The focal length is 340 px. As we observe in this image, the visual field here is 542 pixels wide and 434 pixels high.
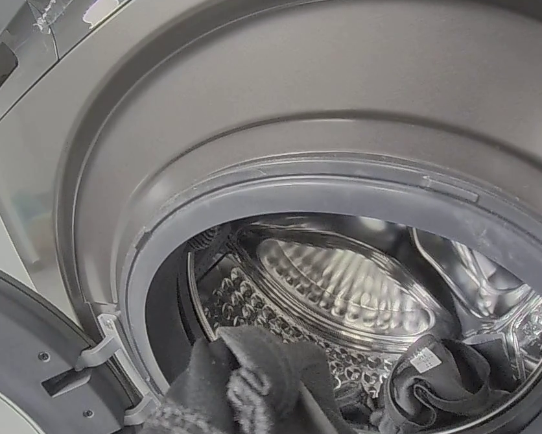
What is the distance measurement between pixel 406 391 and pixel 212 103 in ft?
0.987

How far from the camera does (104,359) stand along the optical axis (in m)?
0.275

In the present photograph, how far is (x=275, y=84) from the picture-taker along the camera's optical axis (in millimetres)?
130

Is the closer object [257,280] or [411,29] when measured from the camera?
[411,29]

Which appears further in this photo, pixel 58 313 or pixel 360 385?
pixel 360 385

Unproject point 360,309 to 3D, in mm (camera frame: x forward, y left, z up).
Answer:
(549, -146, -153)

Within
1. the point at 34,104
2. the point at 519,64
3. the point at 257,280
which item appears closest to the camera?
the point at 519,64

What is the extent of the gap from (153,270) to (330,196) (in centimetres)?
12.8

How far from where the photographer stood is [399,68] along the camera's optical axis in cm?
11.0

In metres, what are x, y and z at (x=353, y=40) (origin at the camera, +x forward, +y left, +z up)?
(0.110, -0.031, 0.063)

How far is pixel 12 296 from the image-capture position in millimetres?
232

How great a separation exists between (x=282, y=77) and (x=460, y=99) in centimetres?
6.8

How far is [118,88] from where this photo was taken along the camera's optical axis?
6.14 inches

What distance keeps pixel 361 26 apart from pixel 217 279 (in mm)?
480

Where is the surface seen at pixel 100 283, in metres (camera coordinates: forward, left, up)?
(0.258, 0.139, -0.058)

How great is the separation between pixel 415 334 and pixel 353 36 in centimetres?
53.0

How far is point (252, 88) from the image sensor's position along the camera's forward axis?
13.5 cm

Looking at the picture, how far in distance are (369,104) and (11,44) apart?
0.223m

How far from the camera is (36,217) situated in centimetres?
24.6

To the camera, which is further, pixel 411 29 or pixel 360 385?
pixel 360 385

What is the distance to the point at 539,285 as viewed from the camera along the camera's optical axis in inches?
4.70

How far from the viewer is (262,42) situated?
0.123 metres

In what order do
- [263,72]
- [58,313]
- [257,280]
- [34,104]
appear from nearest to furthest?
[263,72]
[34,104]
[58,313]
[257,280]
